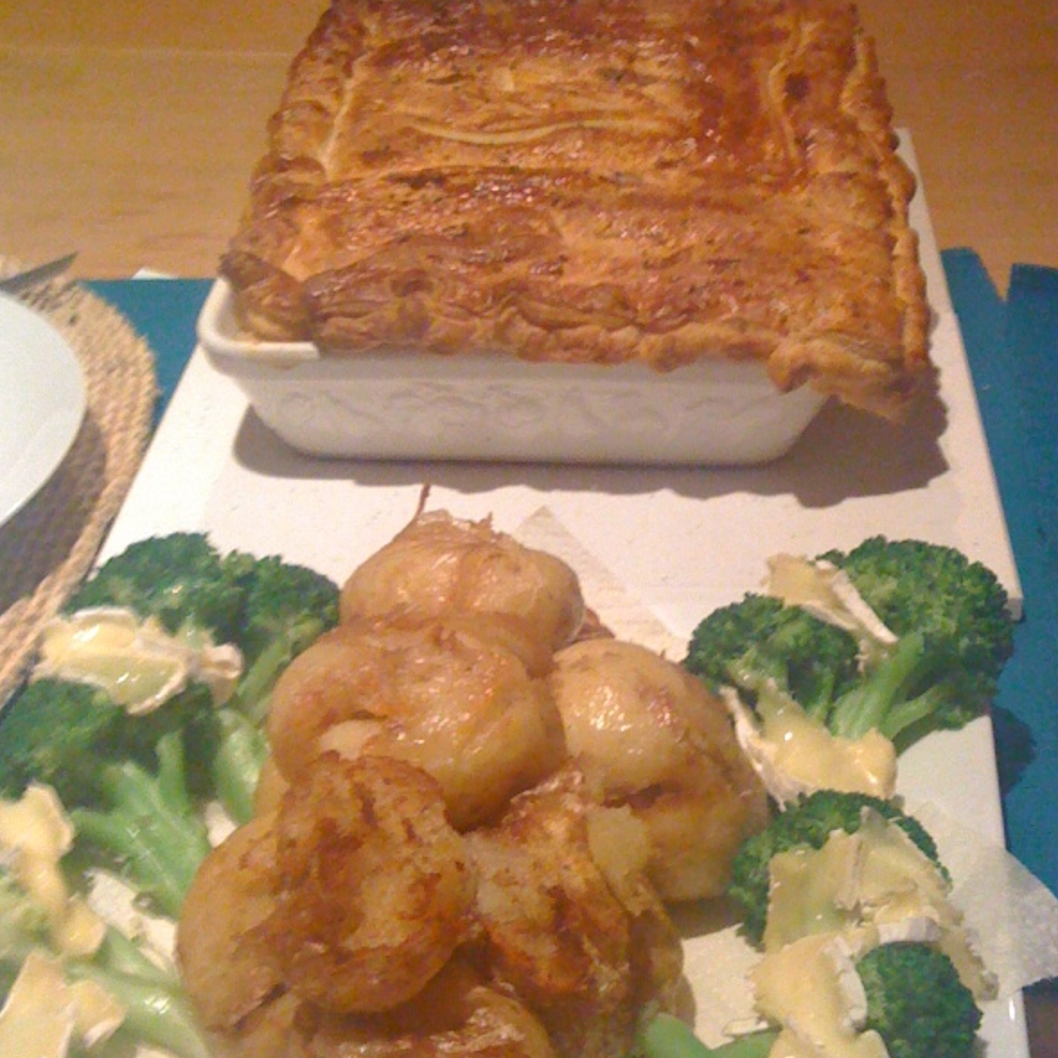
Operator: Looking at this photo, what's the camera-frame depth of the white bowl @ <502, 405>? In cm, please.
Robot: approx. 61.9 cm
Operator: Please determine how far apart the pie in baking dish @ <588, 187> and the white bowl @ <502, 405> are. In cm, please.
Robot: approx. 8.6 cm
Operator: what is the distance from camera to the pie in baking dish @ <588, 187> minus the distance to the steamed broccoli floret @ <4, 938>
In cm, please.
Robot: approx. 19.4 cm
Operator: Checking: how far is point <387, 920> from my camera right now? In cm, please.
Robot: approx. 39.4 cm
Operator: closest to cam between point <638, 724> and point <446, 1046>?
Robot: point <446, 1046>
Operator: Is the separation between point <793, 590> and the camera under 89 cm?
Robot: yes
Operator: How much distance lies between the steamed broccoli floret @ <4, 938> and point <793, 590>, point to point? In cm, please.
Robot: approx. 22.6 cm
